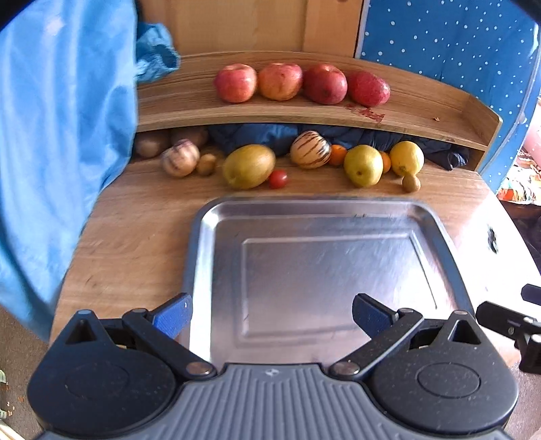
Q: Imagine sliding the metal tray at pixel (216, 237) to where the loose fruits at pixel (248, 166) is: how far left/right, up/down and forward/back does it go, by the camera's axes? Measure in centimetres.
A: 3.2 centimetres right, 8.1 centimetres up and 1.7 centimetres forward.
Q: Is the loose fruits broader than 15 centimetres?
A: No.
